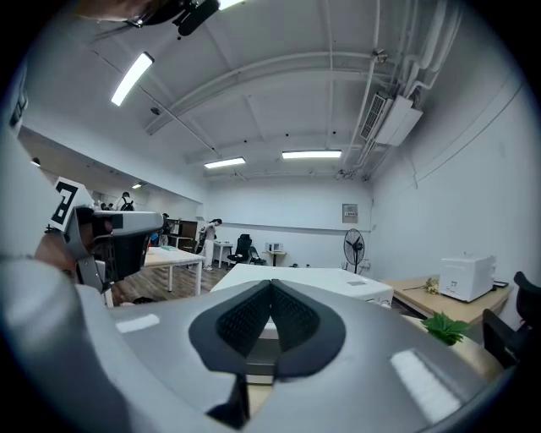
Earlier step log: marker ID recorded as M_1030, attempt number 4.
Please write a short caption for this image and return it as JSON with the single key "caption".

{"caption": "Fisheye view over a gripper in a white room with tables and a standing fan"}

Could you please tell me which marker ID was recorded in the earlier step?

M_1030

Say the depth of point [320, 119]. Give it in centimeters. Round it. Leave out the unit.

213

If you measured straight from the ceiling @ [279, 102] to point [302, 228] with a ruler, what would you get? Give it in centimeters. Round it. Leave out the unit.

323

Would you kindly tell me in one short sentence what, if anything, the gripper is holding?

The gripper does not appear to be holding anything.

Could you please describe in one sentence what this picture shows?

A wide-angle view from a gripper looks across a bright, white-walled room with tables, a standing fan, an office chair and long ceiling lights.

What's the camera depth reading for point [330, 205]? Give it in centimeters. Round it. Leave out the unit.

362

